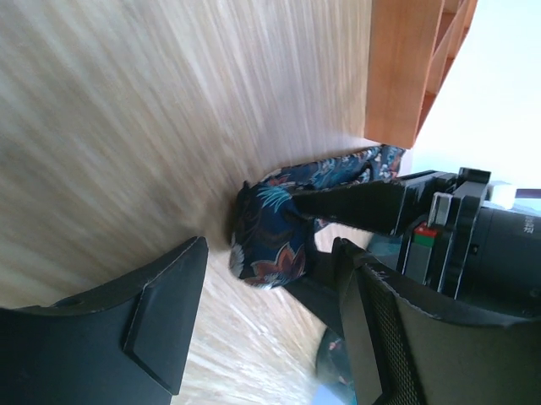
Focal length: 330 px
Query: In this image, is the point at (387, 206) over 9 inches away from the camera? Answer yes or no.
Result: no
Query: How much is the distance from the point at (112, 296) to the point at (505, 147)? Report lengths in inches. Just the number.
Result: 31.4
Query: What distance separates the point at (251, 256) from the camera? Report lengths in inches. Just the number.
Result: 5.6
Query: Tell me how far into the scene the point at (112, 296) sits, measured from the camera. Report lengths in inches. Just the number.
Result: 2.9
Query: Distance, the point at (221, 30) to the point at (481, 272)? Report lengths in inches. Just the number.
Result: 5.5
